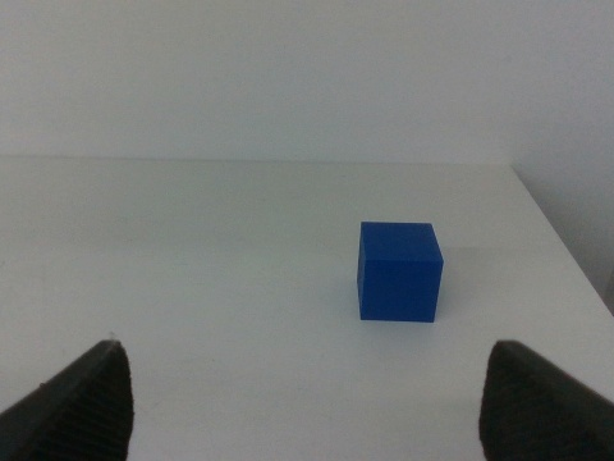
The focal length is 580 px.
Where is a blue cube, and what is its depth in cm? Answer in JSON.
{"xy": [399, 254], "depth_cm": 36.8}
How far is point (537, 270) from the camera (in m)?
0.455
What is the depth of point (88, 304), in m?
0.412
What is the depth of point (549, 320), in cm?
40.0
